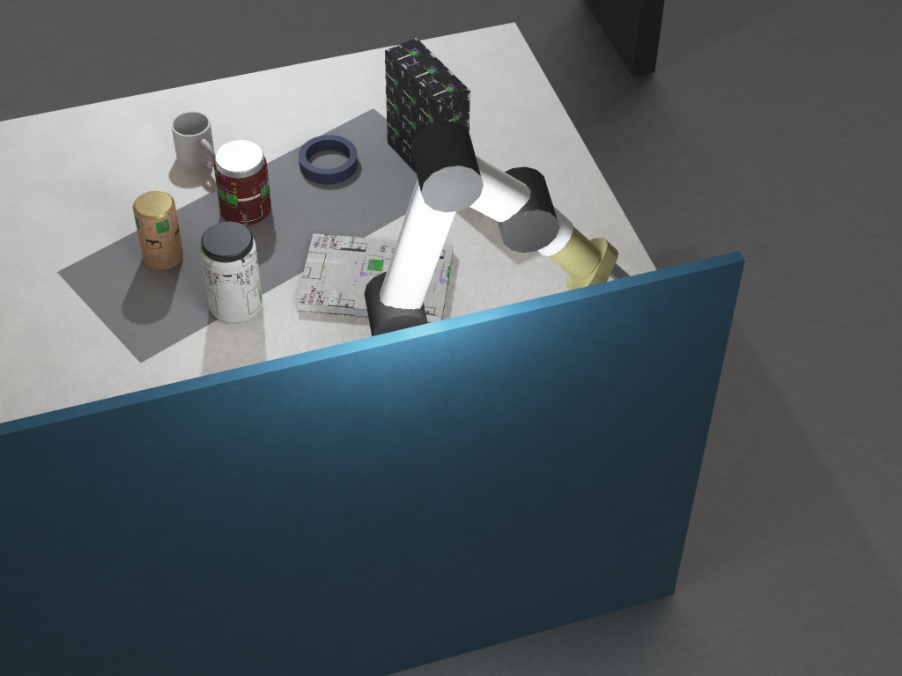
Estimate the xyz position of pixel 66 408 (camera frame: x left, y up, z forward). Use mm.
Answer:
(500, -92, 2020)

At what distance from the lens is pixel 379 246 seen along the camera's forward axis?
2.536 metres

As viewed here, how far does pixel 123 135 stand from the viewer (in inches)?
107.86

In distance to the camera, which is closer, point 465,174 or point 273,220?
point 465,174

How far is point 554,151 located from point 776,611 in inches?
36.73

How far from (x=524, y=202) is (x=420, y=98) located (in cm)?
49.9

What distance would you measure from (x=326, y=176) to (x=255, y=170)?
0.555ft

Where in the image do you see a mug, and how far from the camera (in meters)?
(193, 141), 2.631 meters

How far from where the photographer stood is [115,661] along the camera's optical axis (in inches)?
96.44

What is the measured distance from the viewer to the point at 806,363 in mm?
3244

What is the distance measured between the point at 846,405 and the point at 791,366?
0.468 feet

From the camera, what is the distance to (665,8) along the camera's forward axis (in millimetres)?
4057

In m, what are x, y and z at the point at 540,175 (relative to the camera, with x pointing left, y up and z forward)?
(-0.125, 0.227, 2.167)

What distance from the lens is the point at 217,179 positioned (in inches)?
99.75

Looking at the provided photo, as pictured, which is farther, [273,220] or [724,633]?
[724,633]

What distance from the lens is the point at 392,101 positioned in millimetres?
2640

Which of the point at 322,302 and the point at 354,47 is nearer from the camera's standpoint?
the point at 322,302

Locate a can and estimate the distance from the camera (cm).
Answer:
(158, 230), 244.9 cm

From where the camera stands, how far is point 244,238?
235.8 centimetres
